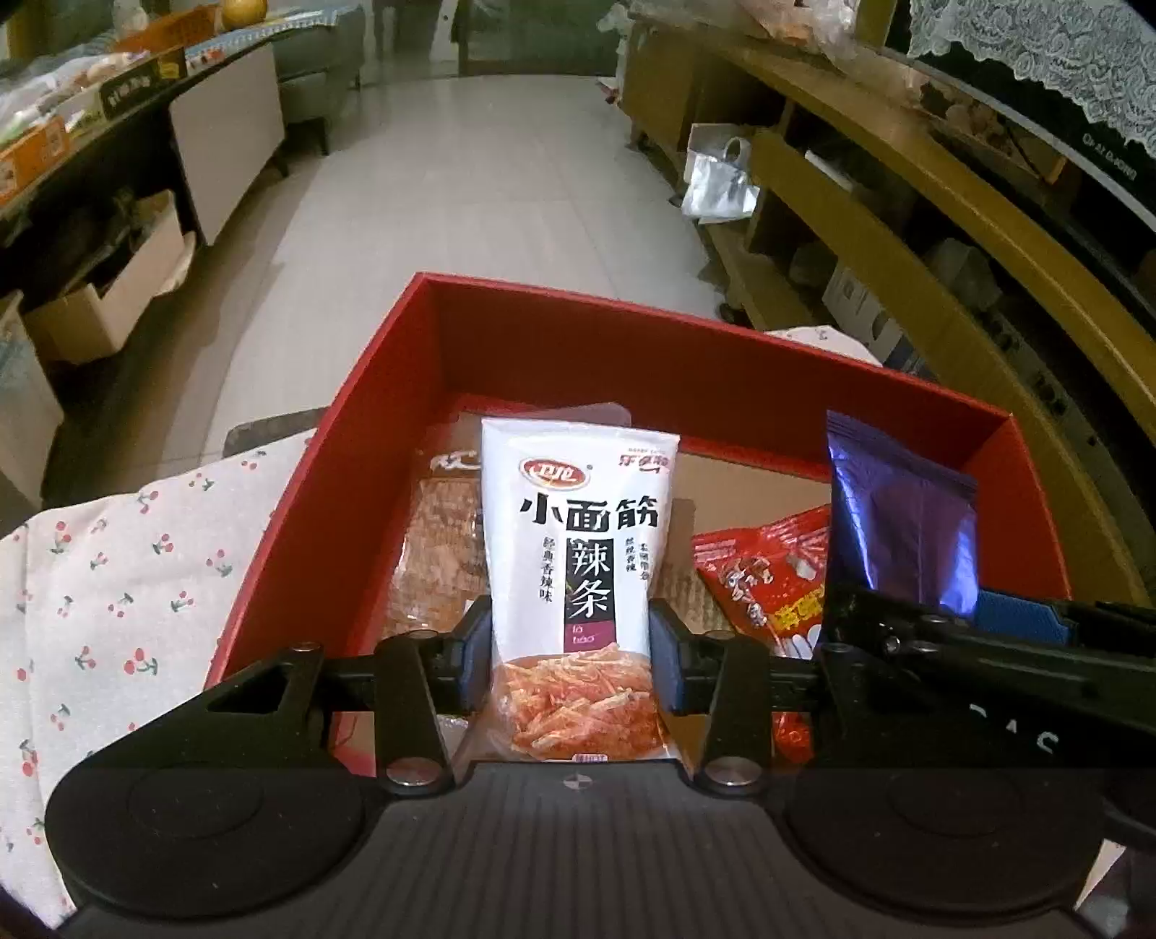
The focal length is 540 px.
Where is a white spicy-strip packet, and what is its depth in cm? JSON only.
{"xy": [576, 500], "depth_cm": 15.9}
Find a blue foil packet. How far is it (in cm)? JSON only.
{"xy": [901, 510], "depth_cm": 15.6}
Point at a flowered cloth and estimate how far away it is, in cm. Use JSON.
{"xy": [118, 591], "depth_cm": 17.3}
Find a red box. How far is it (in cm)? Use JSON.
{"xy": [459, 344], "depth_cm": 22.4}
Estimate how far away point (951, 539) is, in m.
0.155
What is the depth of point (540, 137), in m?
1.219
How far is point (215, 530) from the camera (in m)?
0.199
